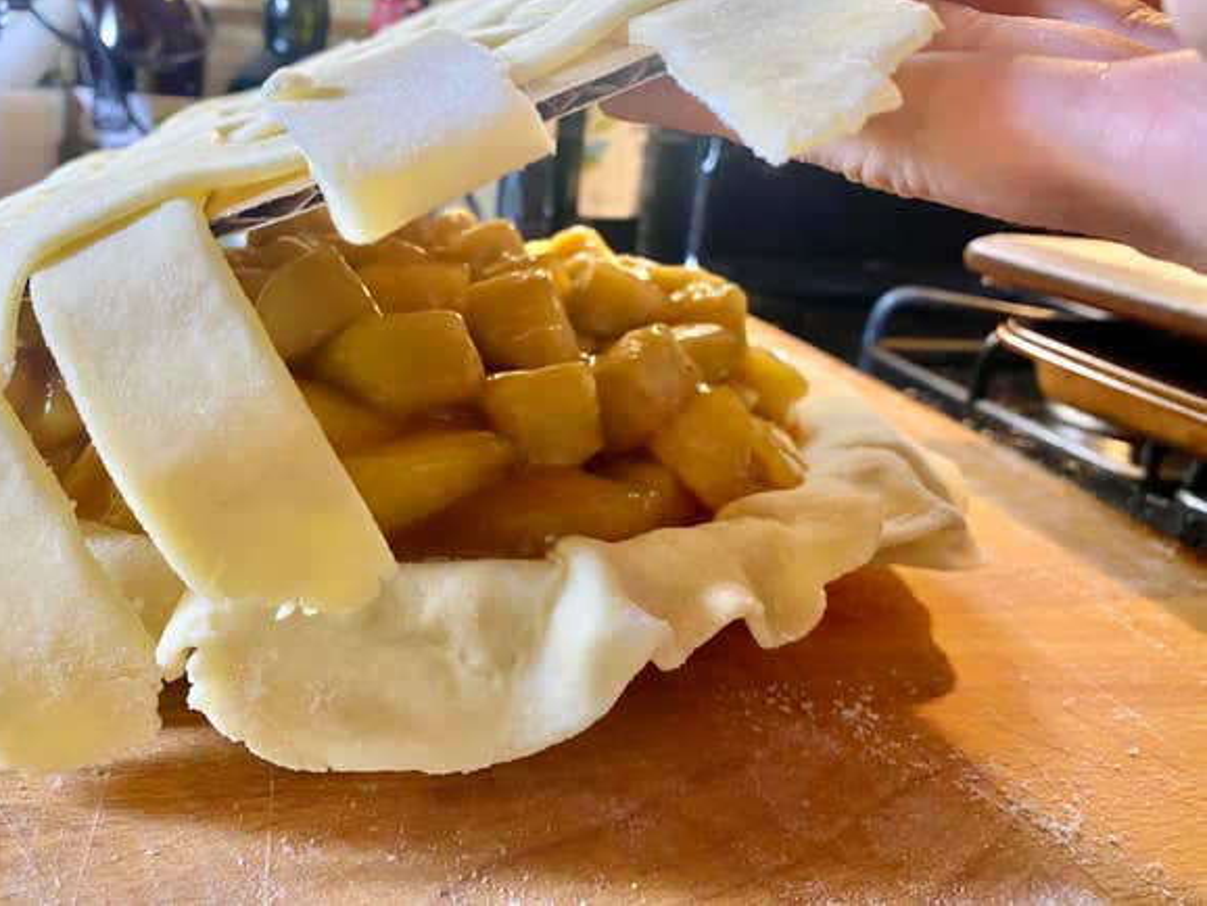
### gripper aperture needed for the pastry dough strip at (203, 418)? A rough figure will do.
Around 5 cm.

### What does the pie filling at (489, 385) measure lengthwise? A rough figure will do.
Around 23 cm.

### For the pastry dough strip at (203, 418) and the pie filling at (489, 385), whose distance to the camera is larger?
The pie filling.

